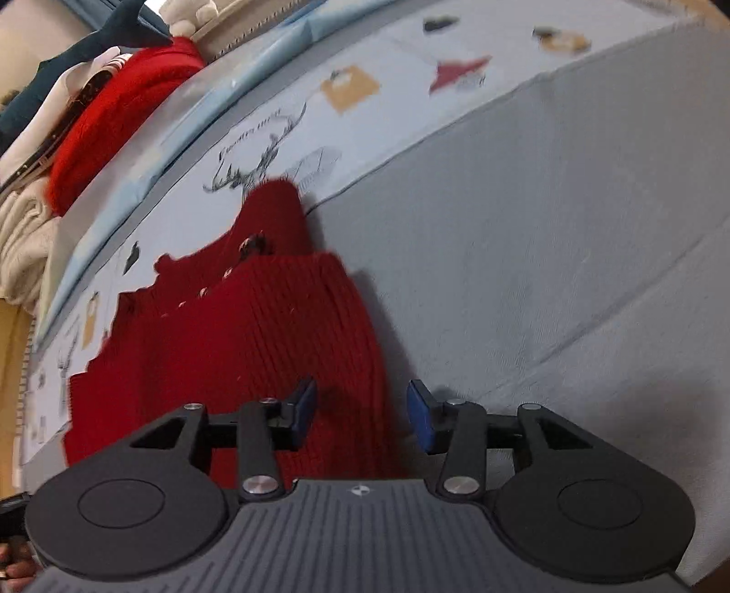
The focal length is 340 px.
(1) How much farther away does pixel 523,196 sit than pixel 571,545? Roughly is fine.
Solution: 6 inches
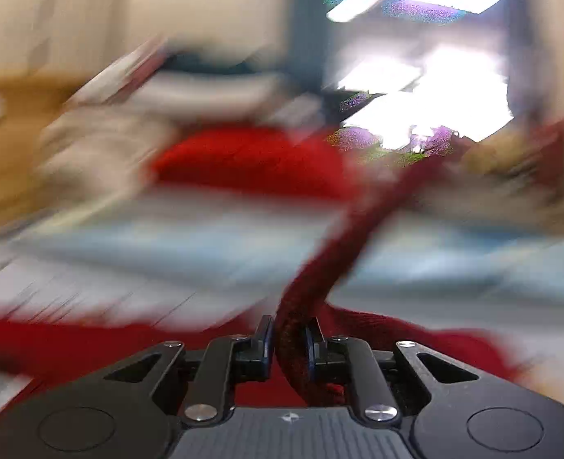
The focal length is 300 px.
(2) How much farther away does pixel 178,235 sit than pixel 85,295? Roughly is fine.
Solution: 10 inches
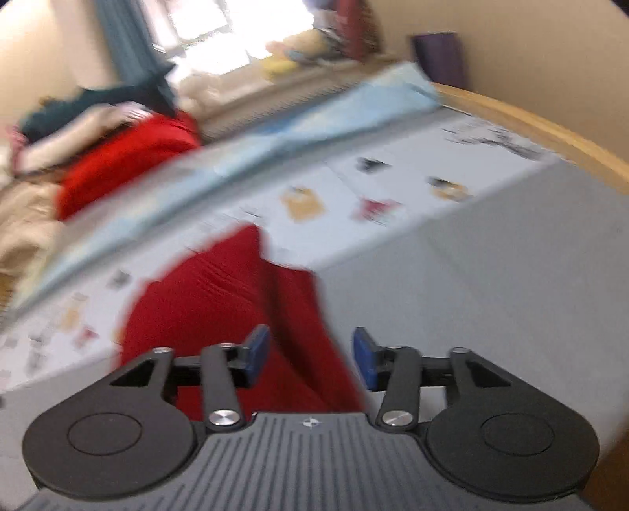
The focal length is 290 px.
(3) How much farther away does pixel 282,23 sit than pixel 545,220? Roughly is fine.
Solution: 50 inches
